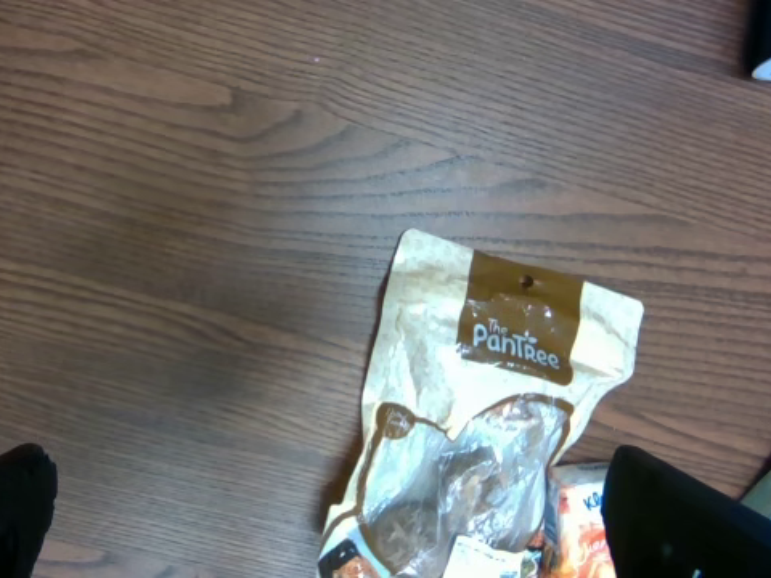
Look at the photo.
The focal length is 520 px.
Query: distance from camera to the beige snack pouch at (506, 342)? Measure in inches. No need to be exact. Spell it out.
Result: Eleven inches
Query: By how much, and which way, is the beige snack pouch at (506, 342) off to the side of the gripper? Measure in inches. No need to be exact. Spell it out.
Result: Right: four inches
